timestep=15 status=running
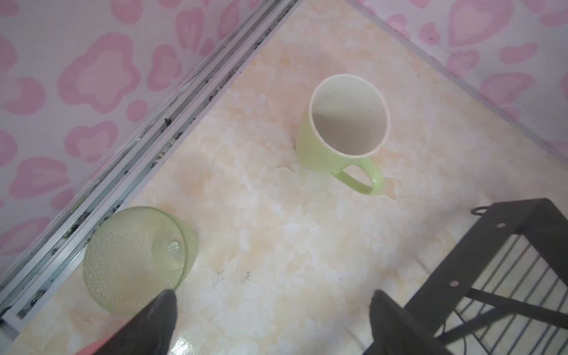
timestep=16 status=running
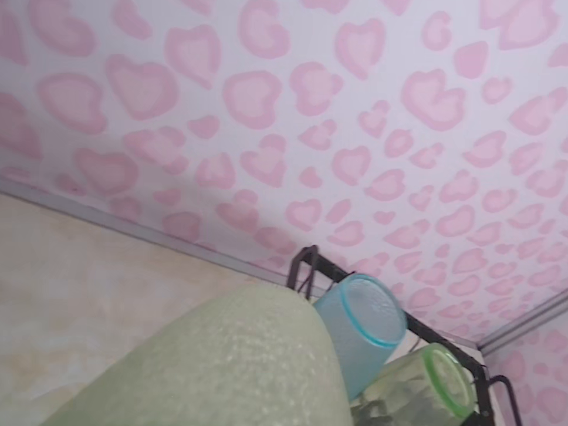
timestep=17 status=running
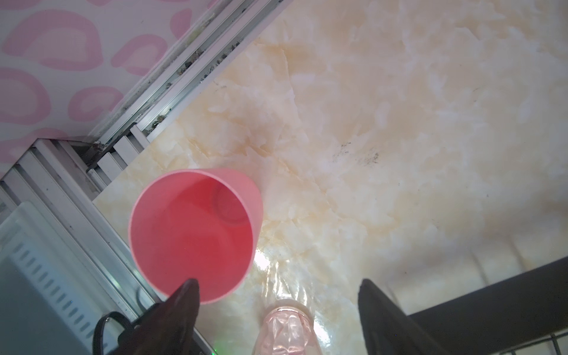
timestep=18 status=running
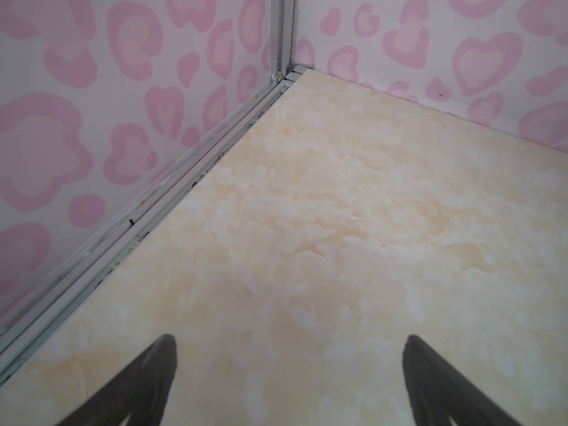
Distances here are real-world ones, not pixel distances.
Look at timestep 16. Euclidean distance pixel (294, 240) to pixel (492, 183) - 0.336 m
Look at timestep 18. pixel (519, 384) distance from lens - 0.164 m
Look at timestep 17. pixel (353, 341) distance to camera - 0.229 m
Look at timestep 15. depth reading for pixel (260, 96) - 0.314 m
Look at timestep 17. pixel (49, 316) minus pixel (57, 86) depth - 0.046 m
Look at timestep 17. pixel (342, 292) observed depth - 0.224 m
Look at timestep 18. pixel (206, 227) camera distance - 0.221 m
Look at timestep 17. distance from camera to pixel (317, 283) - 0.225 m
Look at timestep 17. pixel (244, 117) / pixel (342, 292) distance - 0.211 m
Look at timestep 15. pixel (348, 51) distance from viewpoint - 0.356 m
